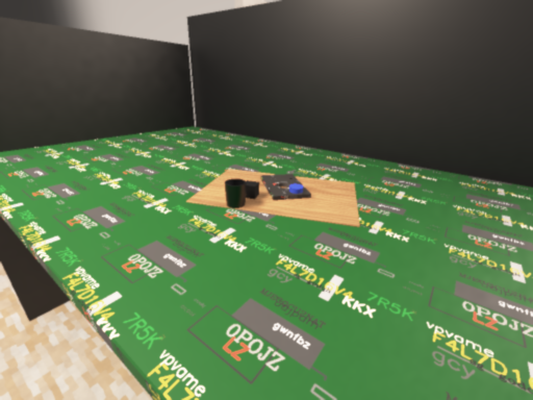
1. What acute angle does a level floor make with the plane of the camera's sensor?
Around 66°
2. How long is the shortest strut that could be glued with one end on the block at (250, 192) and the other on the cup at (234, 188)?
Around 17 mm
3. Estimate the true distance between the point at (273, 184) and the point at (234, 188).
Around 153 mm
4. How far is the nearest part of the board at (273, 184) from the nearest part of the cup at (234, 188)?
Around 66 mm
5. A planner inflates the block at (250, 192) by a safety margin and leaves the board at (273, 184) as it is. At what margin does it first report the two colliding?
Around 25 mm
